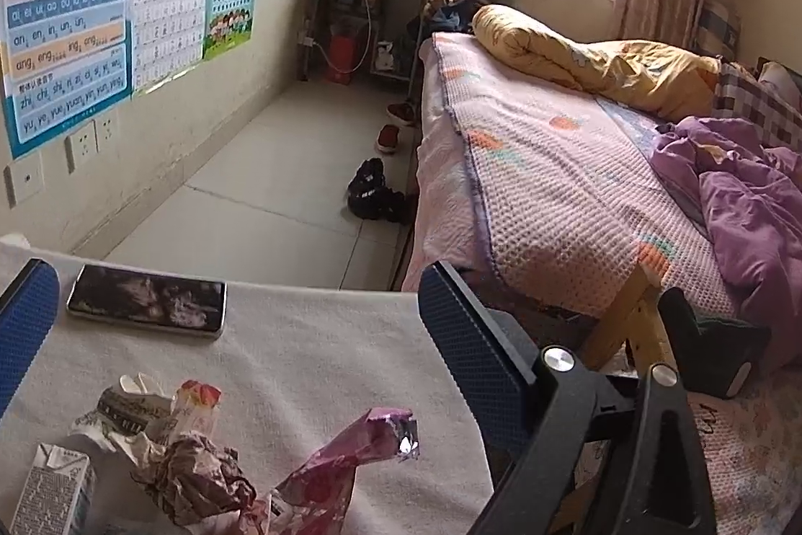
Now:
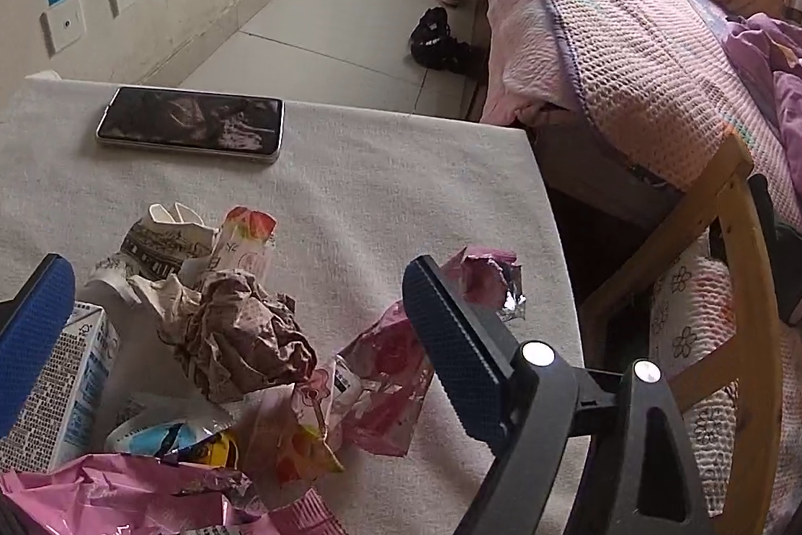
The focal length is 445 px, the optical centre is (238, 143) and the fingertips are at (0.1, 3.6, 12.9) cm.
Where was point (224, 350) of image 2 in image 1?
[186, 487]
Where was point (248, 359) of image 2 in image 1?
[204, 494]
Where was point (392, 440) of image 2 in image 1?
out of view
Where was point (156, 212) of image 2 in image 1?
[125, 383]
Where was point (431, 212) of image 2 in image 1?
[352, 374]
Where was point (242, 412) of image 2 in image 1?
[201, 532]
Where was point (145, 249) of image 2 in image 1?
[115, 409]
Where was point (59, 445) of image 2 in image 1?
out of view
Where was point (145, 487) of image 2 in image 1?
out of view
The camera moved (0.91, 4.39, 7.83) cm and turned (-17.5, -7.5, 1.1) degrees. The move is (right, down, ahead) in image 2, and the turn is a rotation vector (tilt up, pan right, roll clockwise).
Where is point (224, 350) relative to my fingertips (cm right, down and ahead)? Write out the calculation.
In image 1: (186, 487)
Lens distortion: too large to triangulate
Depth by eye ≈ 18.9 cm
Right of the camera ≈ -0.7 cm
Down from the camera ≈ 9.5 cm
Offset = (right, down, depth) - fingertips = (-0.7, 9.5, 18.9) - (0.1, 3.6, 12.9) = (-0.8, 5.9, 6.0) cm
Between the fingers? no
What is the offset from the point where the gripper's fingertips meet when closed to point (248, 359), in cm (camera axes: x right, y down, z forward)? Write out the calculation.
In image 1: (204, 494)
Lens distortion: too large to triangulate
Depth by eye ≈ 18.8 cm
Right of the camera ≈ 0.4 cm
Down from the camera ≈ 9.9 cm
Offset = (right, down, depth) - fingertips = (0.4, 9.9, 18.8) - (0.1, 3.6, 12.9) = (0.3, 6.3, 5.9) cm
Between the fingers? no
